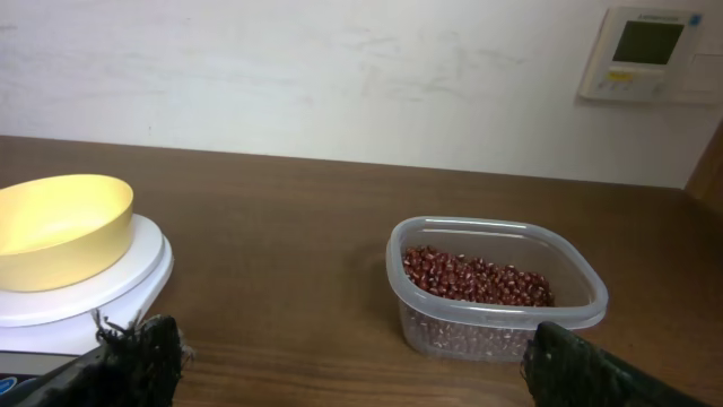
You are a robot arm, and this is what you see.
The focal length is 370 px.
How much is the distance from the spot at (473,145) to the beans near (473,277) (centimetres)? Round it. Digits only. 35
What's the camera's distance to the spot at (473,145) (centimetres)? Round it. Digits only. 61
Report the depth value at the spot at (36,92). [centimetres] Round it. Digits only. 58
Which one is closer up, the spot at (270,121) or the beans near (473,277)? beans near (473,277)
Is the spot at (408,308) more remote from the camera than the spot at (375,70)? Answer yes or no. no
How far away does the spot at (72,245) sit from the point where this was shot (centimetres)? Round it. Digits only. 26
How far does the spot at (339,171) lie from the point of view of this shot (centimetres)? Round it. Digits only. 60
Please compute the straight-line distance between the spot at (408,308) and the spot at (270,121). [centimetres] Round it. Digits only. 43
